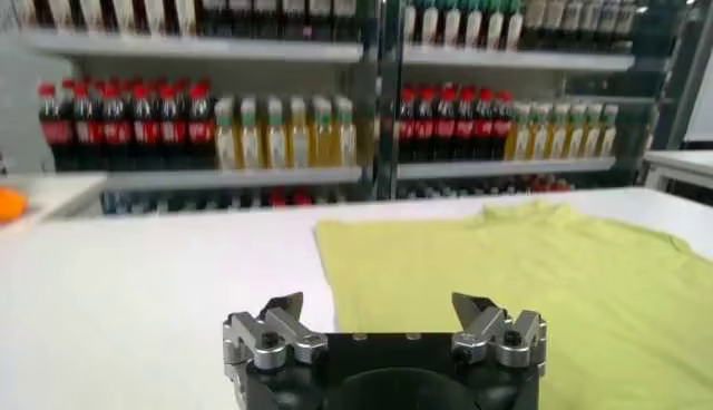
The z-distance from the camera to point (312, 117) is 112.9 cm.
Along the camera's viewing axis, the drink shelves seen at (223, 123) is 104.6 cm out.
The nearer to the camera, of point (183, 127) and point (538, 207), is point (538, 207).
